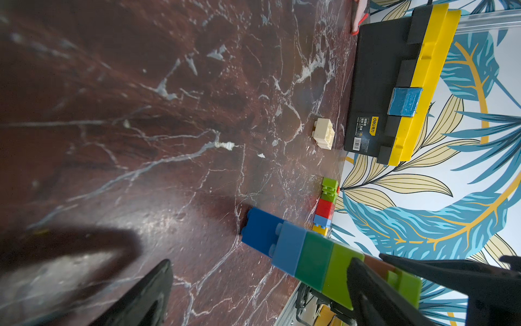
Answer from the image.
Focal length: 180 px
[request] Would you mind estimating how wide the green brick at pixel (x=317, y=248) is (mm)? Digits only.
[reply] 19
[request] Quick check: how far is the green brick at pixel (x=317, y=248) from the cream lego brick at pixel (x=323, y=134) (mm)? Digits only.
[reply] 201
